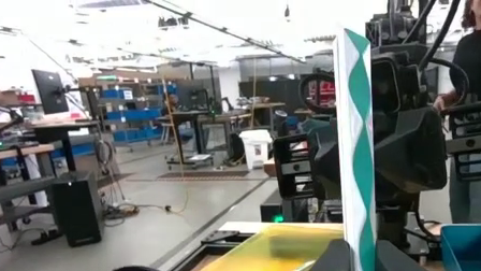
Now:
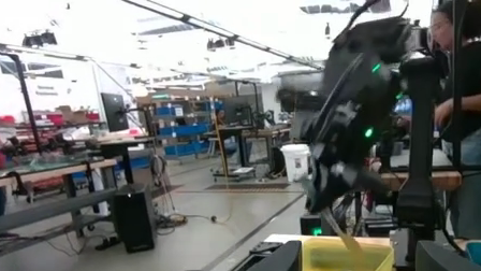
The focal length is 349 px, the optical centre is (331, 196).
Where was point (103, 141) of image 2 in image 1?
[38, 124]
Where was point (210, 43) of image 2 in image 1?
[162, 21]
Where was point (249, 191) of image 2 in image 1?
[207, 179]
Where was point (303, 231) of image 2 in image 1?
[263, 219]
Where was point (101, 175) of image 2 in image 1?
[36, 162]
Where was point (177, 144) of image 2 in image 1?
[127, 130]
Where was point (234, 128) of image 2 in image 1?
[189, 113]
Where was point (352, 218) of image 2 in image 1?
[314, 205]
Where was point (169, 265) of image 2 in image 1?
[118, 259]
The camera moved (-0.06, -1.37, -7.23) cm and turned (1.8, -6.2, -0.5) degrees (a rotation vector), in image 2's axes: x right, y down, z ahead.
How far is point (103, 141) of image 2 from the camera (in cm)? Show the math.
In image 1: (38, 124)
Lens distortion: too large to triangulate
Estimated depth ≈ 364.6 cm
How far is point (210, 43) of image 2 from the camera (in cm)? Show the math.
In image 1: (162, 21)
Lens distortion: small
With the camera's turn undone = (162, 21) rotated by (-1.8, 6.2, 0.5) degrees = (210, 41)
Shift in y = 41 - 43 = -2 px, too small to triangulate
Estimated depth ≈ 508.2 cm
